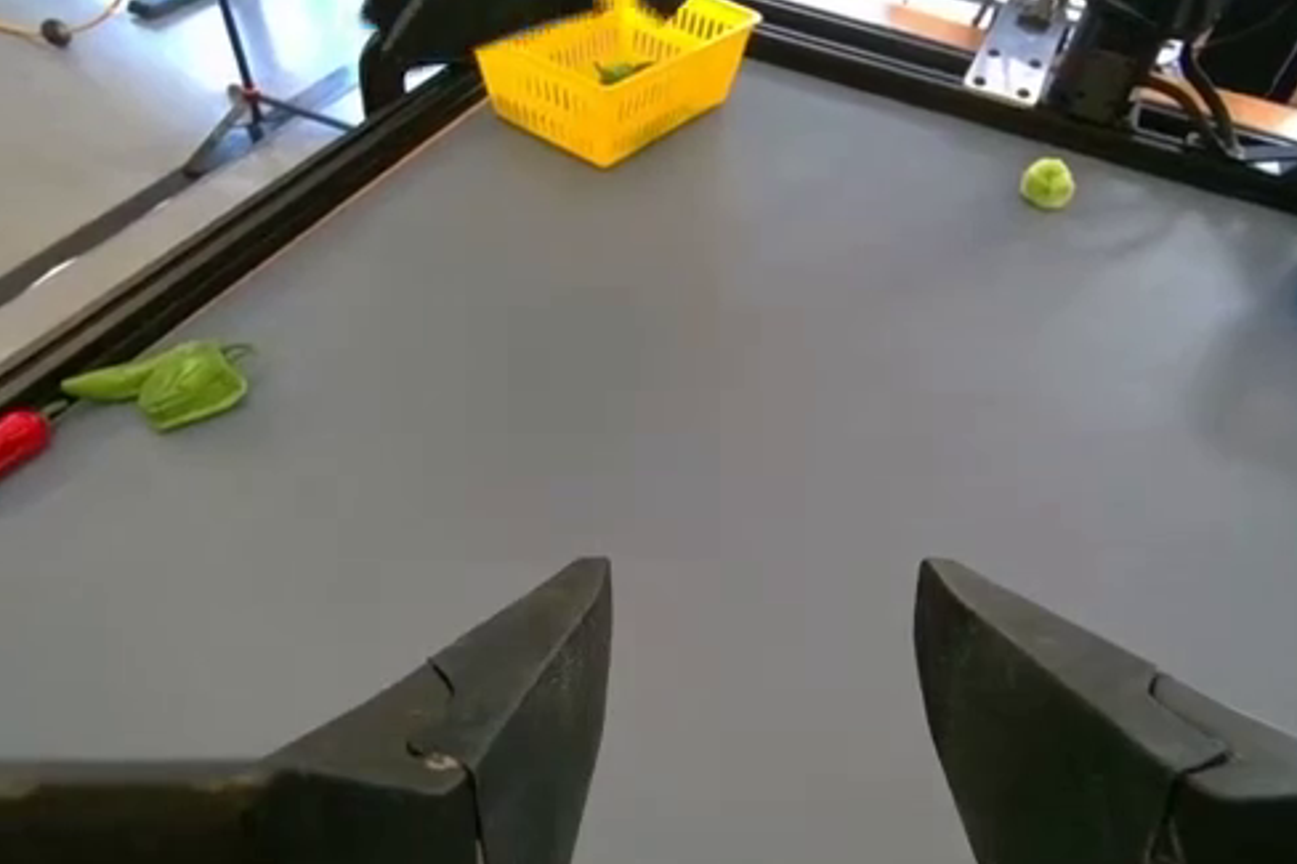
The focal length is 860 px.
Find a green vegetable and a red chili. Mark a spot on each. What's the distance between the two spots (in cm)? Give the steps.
Green vegetable: pixel (195, 381), depth ~ 33.9 cm
Red chili: pixel (14, 442), depth ~ 31.7 cm
Offset in the image plane ~ 6.1 cm
Depth offset = 33.9 - 31.7 = 2.2 cm
Distance = sqrt(offset in the image plane**2 + depth offset**2) = sqrt(6.1**2 + 2.2**2) = 6.5 cm
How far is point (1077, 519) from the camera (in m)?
0.358
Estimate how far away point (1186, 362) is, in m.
0.433
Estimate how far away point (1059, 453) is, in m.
0.382
